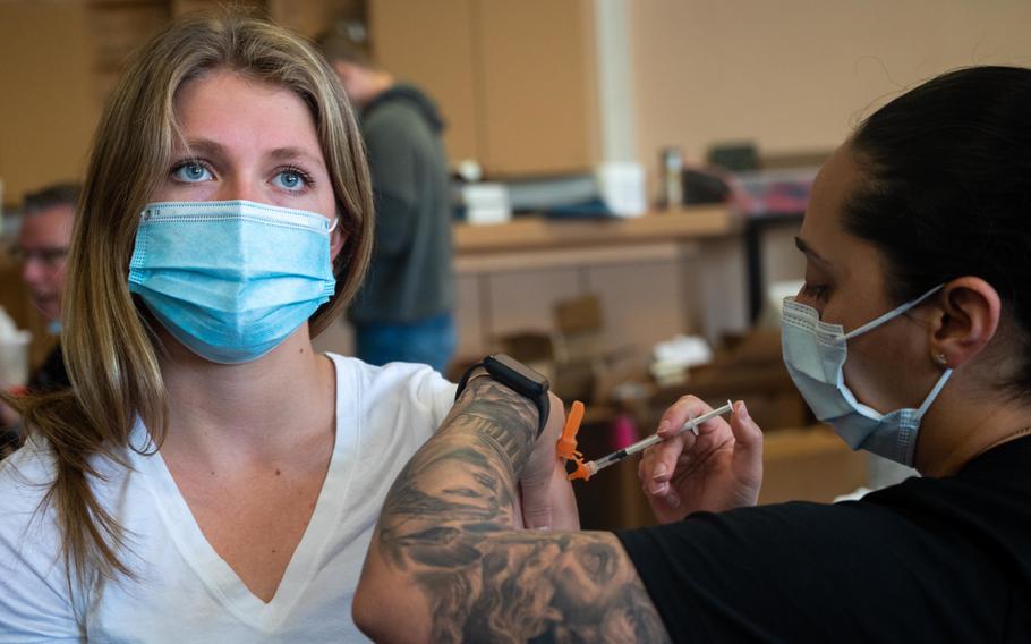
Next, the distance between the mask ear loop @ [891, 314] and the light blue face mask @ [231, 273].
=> approximately 43.2 cm
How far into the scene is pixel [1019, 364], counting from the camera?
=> approximately 99.8 cm
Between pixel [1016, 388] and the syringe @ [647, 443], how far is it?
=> approximately 25.7 cm
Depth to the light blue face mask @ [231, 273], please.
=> approximately 114.4 cm
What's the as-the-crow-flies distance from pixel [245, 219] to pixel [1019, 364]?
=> approximately 50.2 cm
